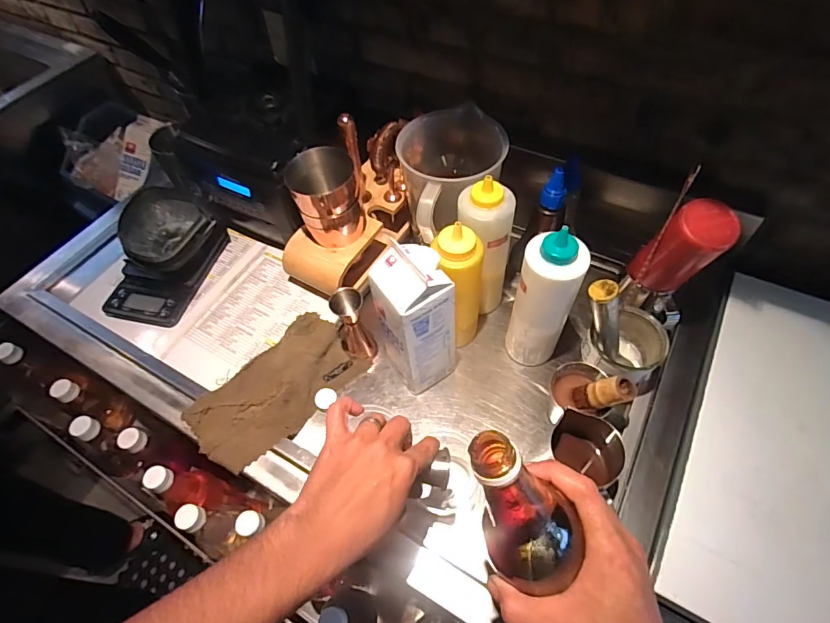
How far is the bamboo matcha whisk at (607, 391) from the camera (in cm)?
51.6
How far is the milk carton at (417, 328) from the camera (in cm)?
55.9
